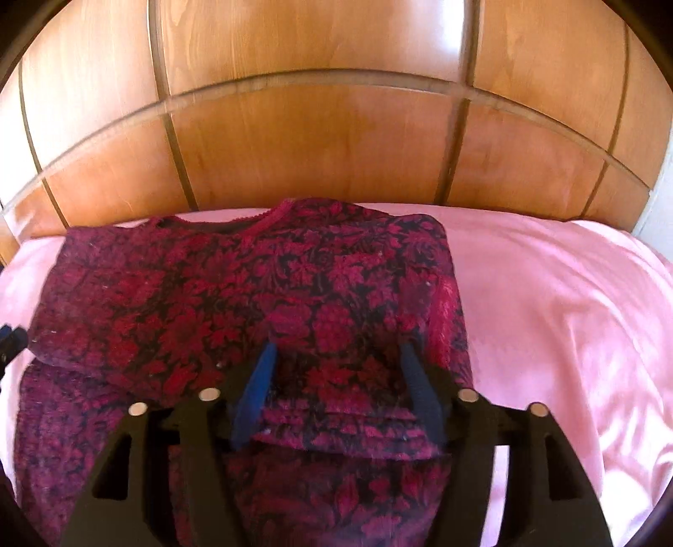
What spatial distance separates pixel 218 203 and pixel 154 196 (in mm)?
121

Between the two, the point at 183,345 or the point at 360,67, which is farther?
the point at 360,67

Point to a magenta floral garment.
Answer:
(261,303)

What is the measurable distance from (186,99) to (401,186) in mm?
319

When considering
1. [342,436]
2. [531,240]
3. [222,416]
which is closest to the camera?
[222,416]

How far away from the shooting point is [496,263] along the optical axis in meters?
0.222

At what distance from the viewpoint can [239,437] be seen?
63mm

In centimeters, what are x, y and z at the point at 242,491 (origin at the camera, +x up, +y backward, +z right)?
(-9.8, -8.6, -4.3)

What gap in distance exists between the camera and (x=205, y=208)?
0.362 metres

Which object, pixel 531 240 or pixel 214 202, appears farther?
pixel 214 202

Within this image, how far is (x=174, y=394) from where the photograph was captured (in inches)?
4.29

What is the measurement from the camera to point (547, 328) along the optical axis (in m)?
0.163

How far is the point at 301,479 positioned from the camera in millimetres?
92

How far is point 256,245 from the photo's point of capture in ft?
0.568

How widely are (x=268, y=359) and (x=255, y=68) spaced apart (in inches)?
11.83

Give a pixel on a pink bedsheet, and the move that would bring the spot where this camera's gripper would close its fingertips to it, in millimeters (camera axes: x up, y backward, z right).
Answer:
(547, 303), offset (16, -53, 198)

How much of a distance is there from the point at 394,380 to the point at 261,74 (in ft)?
1.042

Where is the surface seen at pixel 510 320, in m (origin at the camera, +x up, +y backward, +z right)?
(-0.031, -0.174, 0.142)

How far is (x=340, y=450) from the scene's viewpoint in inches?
3.70
